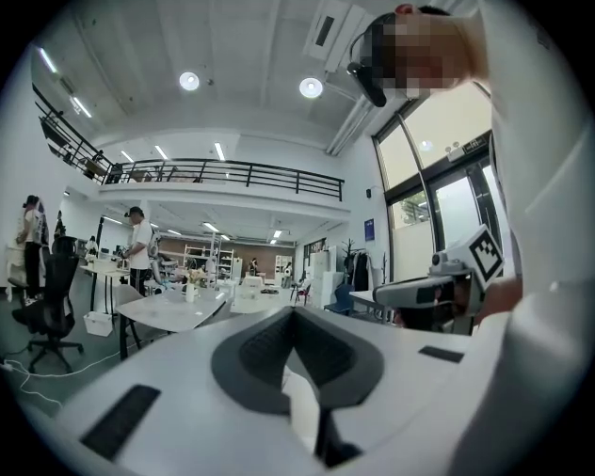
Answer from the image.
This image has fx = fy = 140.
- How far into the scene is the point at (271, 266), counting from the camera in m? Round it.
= 6.8
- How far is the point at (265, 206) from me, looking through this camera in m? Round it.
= 3.1
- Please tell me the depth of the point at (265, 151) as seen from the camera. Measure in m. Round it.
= 3.7
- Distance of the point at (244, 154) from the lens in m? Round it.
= 3.5
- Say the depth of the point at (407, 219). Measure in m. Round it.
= 2.3
